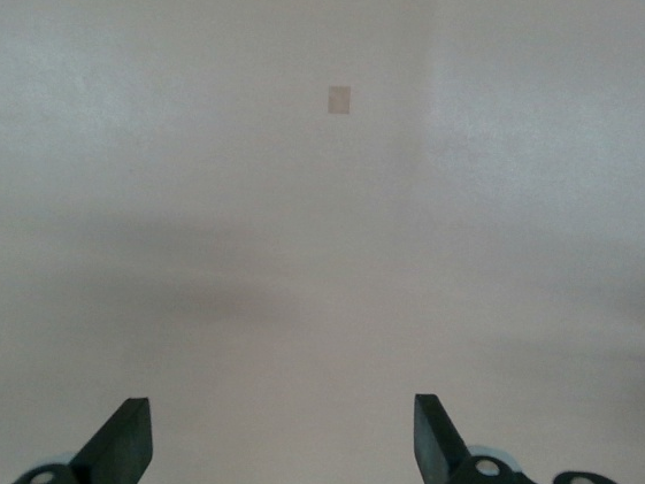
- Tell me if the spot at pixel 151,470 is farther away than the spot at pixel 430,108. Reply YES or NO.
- YES.
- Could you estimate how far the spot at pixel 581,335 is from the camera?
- I'd say 51.9 cm.
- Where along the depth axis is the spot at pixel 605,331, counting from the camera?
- It's about 51.7 cm away.
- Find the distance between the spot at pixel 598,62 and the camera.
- It's 47.7 cm away.
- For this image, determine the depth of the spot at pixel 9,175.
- About 51.6 cm.
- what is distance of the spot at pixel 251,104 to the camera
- Estimated at 49.6 cm.
